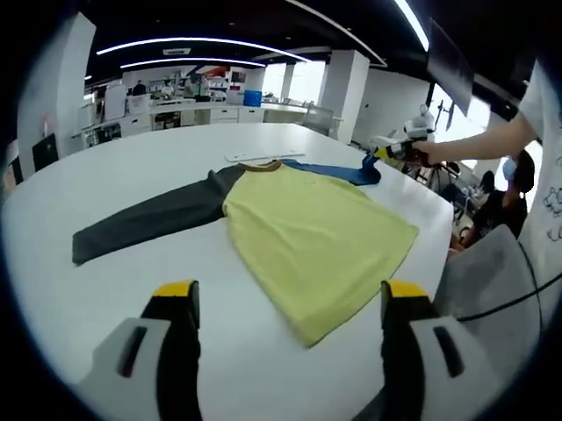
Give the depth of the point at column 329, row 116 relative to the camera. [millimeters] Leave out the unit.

2753

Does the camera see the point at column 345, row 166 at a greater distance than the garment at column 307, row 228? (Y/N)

Y

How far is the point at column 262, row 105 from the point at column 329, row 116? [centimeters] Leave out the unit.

114.3

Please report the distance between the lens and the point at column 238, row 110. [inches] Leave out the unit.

86.4

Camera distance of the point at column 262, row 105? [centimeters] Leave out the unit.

277.6

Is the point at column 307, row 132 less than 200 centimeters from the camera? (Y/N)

Y

